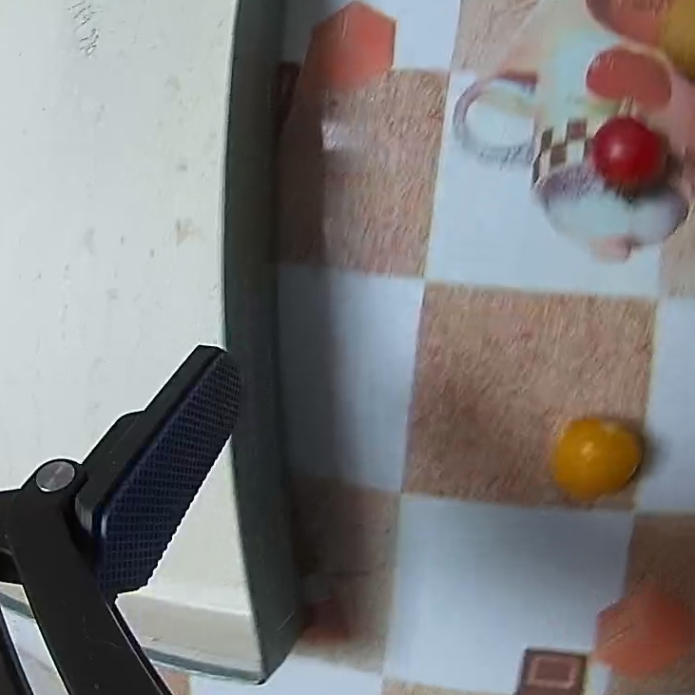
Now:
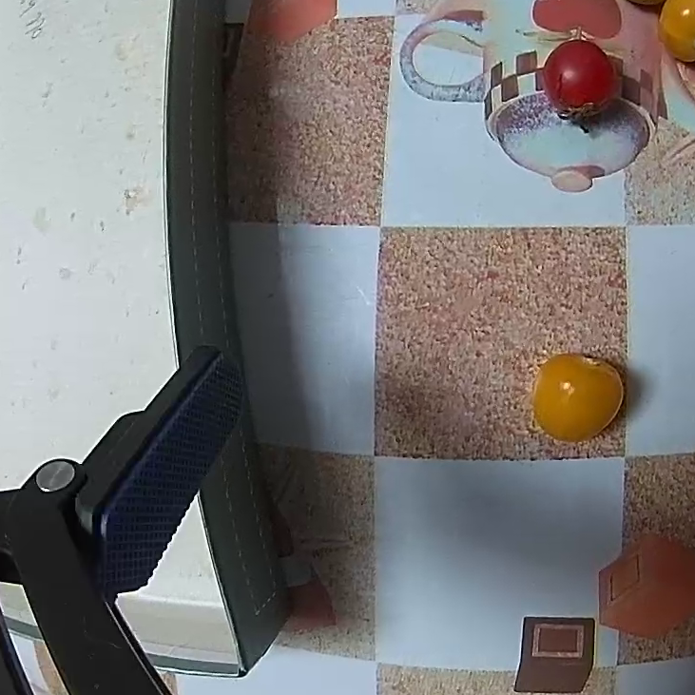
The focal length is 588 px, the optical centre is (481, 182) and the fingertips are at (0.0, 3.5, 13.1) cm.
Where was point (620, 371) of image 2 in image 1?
[638, 436]
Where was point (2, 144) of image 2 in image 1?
[51, 159]
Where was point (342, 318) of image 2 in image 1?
[381, 364]
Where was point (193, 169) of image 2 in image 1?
[244, 207]
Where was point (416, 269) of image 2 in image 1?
[456, 324]
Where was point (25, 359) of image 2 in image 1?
[66, 373]
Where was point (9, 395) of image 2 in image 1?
[47, 404]
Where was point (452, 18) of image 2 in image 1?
[506, 78]
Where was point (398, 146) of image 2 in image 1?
[446, 203]
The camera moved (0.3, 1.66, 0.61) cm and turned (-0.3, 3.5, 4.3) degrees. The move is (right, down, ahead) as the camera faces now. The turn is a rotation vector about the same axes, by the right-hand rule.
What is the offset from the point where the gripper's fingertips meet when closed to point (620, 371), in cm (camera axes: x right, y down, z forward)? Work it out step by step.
In image 1: (638, 436)
Lens distortion: too large to triangulate
Depth ≈ 14.4 cm
Right of the camera ≈ 3.6 cm
Down from the camera ≈ 4.9 cm
Offset = (right, down, depth) - fingertips = (3.6, 4.9, 14.4) - (0.0, 3.5, 13.1) = (3.6, 1.4, 1.3) cm
Would the fingertips close on that exact spot? maybe
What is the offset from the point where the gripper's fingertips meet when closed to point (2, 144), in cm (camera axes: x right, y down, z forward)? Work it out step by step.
In image 1: (51, 159)
Lens distortion: too large to triangulate
Depth ≈ 16.1 cm
Right of the camera ≈ -17.4 cm
Down from the camera ≈ -1.4 cm
Offset = (right, down, depth) - fingertips = (-17.4, -1.4, 16.1) - (0.0, 3.5, 13.1) = (-17.4, -4.9, 3.0) cm
Would the fingertips close on that exact spot? no
